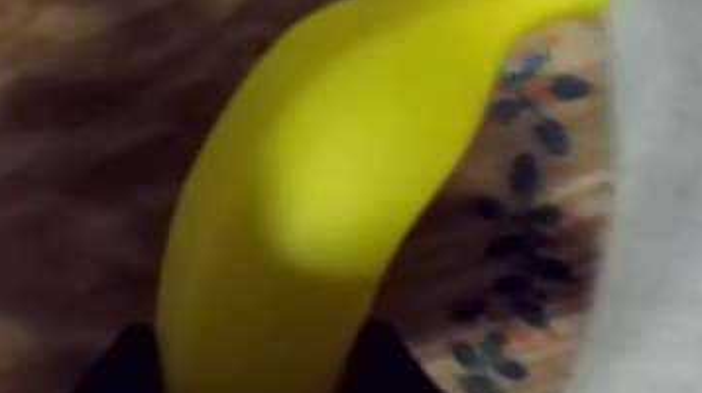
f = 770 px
Question: Please compute the straight-line distance between point <441, 248> and the banana at <331, 181>. (in mm)
Answer: Best guess: 55 millimeters.

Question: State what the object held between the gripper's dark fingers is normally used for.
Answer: It is normally eaten as a fruit.

Question: Please tell me the depth of point <508, 126> as seen from the camera. (in mm)
Answer: Roughly 147 millimeters.

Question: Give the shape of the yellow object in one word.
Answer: Curved

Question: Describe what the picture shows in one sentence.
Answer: A blurry close-up shows a yellow banana between two dark gripper fingers, with a brownish surface patterned with dark leaves behind it and something pale along the right side.

Question: Is the banana at <331, 181> nearer the camera than point <643, 134> is?
Answer: yes

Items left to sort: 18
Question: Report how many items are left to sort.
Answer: There are 18 items left to sort.

